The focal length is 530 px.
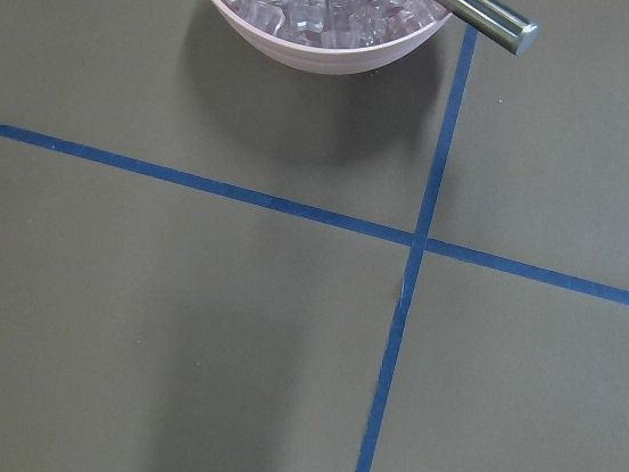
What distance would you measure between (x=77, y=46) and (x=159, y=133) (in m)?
0.10

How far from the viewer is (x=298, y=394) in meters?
0.38

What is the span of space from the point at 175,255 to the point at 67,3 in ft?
0.73

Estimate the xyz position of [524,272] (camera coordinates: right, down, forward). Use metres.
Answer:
(0.156, 0.027, 0.387)

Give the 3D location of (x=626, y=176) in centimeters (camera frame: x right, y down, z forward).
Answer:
(23.8, -4.5, 39.8)

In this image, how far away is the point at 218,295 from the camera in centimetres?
38.7

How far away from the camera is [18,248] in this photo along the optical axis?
1.286 ft

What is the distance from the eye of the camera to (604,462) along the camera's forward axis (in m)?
0.37

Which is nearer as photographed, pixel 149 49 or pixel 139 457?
pixel 139 457

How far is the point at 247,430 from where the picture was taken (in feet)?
1.22

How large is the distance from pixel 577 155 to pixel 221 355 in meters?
0.31

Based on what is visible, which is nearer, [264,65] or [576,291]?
[576,291]

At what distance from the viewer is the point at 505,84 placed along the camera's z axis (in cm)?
40.9

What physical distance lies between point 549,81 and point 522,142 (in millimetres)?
56

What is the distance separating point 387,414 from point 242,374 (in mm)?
106

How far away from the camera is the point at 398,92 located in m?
0.41

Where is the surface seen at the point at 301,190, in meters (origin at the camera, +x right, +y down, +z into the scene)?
(-0.009, -0.034, 0.398)

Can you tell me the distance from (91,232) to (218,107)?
0.13 metres

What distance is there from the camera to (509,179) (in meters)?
0.40

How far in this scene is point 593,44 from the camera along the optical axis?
41.4 cm
